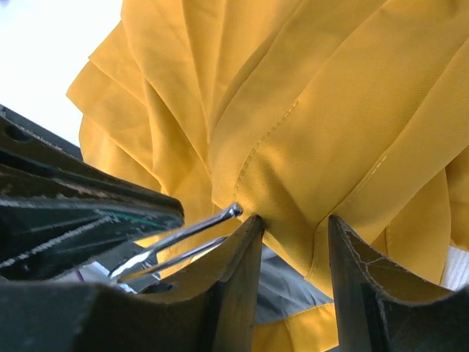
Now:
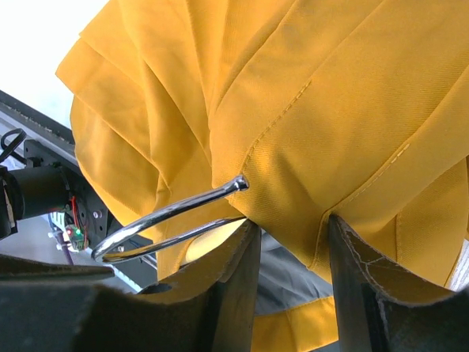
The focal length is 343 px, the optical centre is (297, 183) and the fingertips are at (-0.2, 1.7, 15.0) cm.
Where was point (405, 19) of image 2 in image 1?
[381, 40]
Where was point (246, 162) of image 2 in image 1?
[240, 176]
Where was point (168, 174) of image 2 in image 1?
[170, 187]
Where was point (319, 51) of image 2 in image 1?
[306, 72]
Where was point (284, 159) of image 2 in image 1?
[274, 172]
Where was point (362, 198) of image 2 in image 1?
[350, 207]
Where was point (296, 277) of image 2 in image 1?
[293, 285]
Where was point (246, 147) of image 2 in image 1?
[240, 163]
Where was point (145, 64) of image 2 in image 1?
[148, 84]
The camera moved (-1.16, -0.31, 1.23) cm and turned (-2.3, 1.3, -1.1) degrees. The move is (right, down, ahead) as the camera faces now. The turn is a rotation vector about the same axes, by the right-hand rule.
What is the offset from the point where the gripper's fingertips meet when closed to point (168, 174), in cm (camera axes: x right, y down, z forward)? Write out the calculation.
In image 1: (170, 187)
Lens distortion: small
Without the rotation = (170, 187) rotated by (2.3, -1.3, 1.1) degrees = (161, 171)
Shift in x = 161 - 168 = -7 px, too small to triangulate
Depth ≈ 32.3 cm
Right of the camera = (x - centre x) · depth / focal length = (168 - 297) · 32.3 / 343 = -12.1 cm
Down from the camera = (y - centre y) · depth / focal length = (174 - 183) · 32.3 / 343 = -0.8 cm
From the fingertips = (right, down, depth) - fingertips = (-12.1, -0.8, 32.3) - (-0.2, 1.7, 15.0) = (-11.9, -2.5, 17.3) cm
Would closing now pinch that exact spot? no
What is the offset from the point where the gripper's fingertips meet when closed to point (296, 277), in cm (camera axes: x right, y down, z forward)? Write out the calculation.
In image 1: (293, 285)
Lens distortion: small
Without the rotation = (293, 285) rotated by (2.3, -1.3, 1.1) degrees = (283, 270)
Shift in x = 283 - 296 = -13 px
Pixels from centre = 283 - 297 = -14 px
Depth = (focal length · move right - pixels from centre · move ahead) / shift = (343 · (-1.16) - (-14) · 1.23) / (-13) = (-397.88 - (-17.22)) / (-13) = -380.66 / (-13) = 29.3 cm
Right of the camera = (x - centre x) · depth / focal length = (296 - 297) · 29.3 / 343 = -0.1 cm
Down from the camera = (y - centre y) · depth / focal length = (277 - 183) · 29.3 / 343 = 8.0 cm
From the fingertips = (right, down, depth) - fingertips = (-0.1, 8.0, 29.3) - (-0.2, 1.7, 15.0) = (0.1, 6.3, 14.3) cm
Would closing now pinch that exact spot? no
